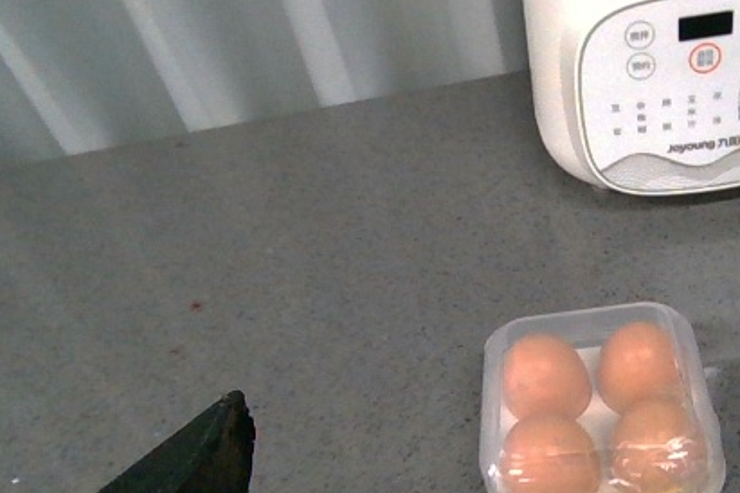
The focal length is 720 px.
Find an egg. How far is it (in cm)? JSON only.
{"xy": [546, 375], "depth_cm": 32.2}
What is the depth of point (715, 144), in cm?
45.2
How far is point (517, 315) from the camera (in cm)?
44.3
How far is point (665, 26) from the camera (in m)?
0.408
